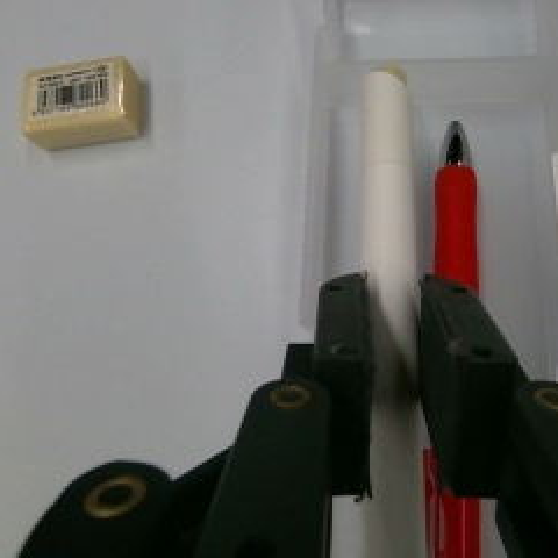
Prompt: Turn the picture a quarter turn counterclockwise: would the rectangular barcode-labelled eraser at 82,98 be below or above the red pen at 452,514?
Response: below

Prompt: If you stood beside the camera facing the same way as the lens, which side is the rectangular barcode-labelled eraser at 82,98 on, right or left?
Response: left

